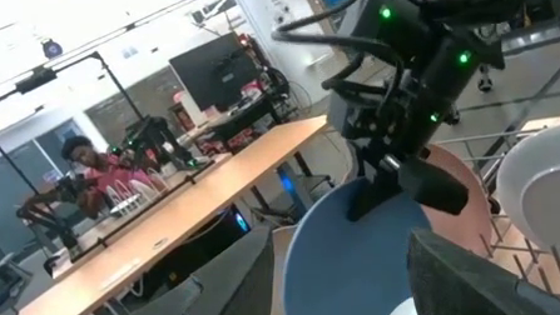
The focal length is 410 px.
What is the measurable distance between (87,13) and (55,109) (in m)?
1.256

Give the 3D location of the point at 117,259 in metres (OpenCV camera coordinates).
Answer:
(-0.761, 0.480, 1.928)

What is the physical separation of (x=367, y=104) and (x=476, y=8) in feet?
0.407

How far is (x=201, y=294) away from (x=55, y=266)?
8.720 ft

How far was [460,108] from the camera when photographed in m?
3.360

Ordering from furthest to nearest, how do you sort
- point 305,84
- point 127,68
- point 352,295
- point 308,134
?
point 305,84
point 127,68
point 308,134
point 352,295

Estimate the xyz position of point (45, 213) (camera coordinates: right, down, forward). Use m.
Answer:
(-1.503, 0.361, 2.676)

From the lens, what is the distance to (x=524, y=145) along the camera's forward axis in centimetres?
37.1

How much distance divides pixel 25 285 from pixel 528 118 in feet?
15.679

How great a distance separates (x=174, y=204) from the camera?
7.654ft

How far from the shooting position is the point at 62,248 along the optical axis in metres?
2.559

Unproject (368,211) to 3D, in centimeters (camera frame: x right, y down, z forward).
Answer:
(9.7, 5.9, 43.6)

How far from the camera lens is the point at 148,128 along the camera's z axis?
296.8 centimetres

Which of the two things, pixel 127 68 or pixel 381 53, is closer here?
pixel 381 53

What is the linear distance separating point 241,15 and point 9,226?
342.0 centimetres

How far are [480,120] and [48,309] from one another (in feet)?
9.564

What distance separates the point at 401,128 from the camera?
37.2cm

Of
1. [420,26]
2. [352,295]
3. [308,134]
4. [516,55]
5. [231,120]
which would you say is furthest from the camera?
[516,55]

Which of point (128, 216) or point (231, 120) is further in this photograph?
point (231, 120)

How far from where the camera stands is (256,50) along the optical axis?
308.3 centimetres

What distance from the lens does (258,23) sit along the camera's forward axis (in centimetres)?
521.5

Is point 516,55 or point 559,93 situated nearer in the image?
point 559,93

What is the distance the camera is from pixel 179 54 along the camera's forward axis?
9.387 ft
